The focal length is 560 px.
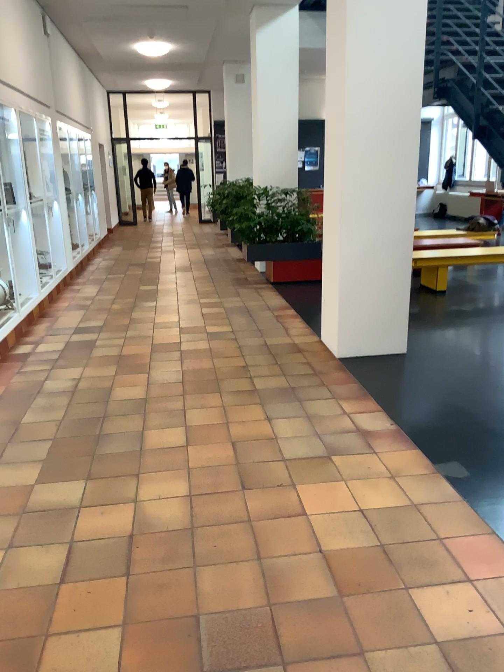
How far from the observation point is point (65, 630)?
6.18ft

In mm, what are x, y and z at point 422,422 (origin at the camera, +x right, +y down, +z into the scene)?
(1033, 566, 3354)

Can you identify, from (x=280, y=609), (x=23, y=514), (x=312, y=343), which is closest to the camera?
(x=280, y=609)

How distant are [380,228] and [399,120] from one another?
2.56ft

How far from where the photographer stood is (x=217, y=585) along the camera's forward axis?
206 cm

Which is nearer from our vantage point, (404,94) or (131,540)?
(131,540)

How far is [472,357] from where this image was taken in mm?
4367

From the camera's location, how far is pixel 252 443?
312 cm

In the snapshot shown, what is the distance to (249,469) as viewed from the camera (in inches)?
112

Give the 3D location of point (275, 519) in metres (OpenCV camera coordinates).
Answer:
(0.11, 0.84, 2.44)

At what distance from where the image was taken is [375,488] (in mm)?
2666

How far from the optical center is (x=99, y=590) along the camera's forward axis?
2.05 meters

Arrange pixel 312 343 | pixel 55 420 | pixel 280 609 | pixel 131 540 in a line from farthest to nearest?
pixel 312 343 > pixel 55 420 > pixel 131 540 > pixel 280 609

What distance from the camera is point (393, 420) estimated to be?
11.2 ft

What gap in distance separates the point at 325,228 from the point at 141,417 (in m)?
1.99

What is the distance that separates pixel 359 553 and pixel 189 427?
140 centimetres

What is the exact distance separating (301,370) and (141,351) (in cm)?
139

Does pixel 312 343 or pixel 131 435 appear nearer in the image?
pixel 131 435

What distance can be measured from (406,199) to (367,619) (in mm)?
3201

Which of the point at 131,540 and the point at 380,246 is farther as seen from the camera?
the point at 380,246

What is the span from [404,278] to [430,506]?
2.31 metres

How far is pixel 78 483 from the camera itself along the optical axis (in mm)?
2762

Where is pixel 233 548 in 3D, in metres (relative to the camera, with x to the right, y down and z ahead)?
(-0.07, 0.89, 2.26)
